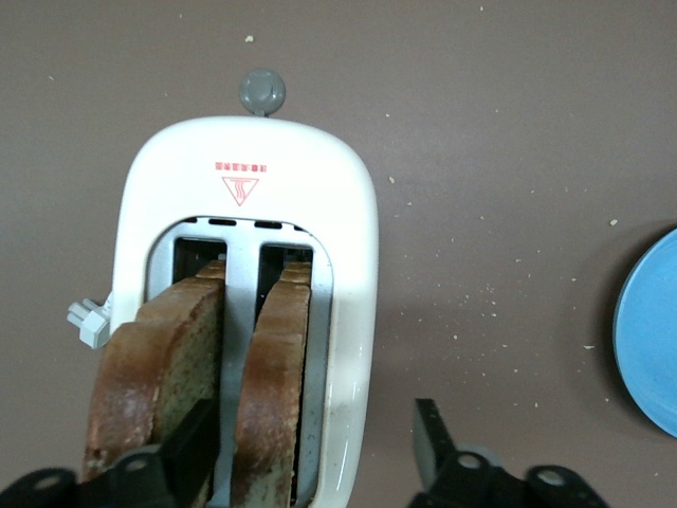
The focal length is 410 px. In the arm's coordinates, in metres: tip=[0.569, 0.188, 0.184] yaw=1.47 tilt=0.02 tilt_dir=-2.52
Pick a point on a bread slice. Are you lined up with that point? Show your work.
Bread slice: pixel (269, 407)
Going straight down, the gripper lands at: (321, 385)
Offset right in the image ≈ -0.010 m
Offset up in the image ≈ 0.020 m (measured parallel to the ground, though from here the point appears below the landing spot)
Image right, in the arm's axes = (cos(yaw), sin(yaw)) = (cos(1.47), sin(1.47)) = (0.101, 0.995)
Image up, in the arm's axes = (-sin(yaw), cos(yaw)) = (-0.995, 0.101)
Move = offset right × image right + offset up × image up = -0.010 × (0.101, 0.995) + 0.020 × (-0.995, 0.101) = (-0.021, -0.008) m
New position = tip + move = (0.569, 0.188) + (-0.021, -0.008) = (0.548, 0.180) m
Distance to move = √((-0.021)² + (-0.008)²) = 0.022 m
Lined up (within 0.02 m)? 0.022 ≥ 0.02, so no
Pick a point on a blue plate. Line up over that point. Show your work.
Blue plate: pixel (645, 327)
Going straight down, the gripper lands at: (321, 385)
Offset right in the image ≈ 0.268 m
Offset up in the image ≈ -0.014 m (measured parallel to the ground, though from here the point appears above the landing spot)
Image right, in the arm's axes = (cos(yaw), sin(yaw)) = (cos(1.47), sin(1.47)) = (0.101, 0.995)
Image up, in the arm's axes = (-sin(yaw), cos(yaw)) = (-0.995, 0.101)
Move = offset right × image right + offset up × image up = 0.268 × (0.101, 0.995) + (-0.014) × (-0.995, 0.101) = (0.041, 0.265) m
New position = tip + move = (0.569, 0.188) + (0.041, 0.265) = (0.610, 0.453) m
Distance to move = √(0.041² + 0.265²) = 0.268 m
Lined up before moving (within 0.02 m)? 0.268 ≥ 0.02, so no
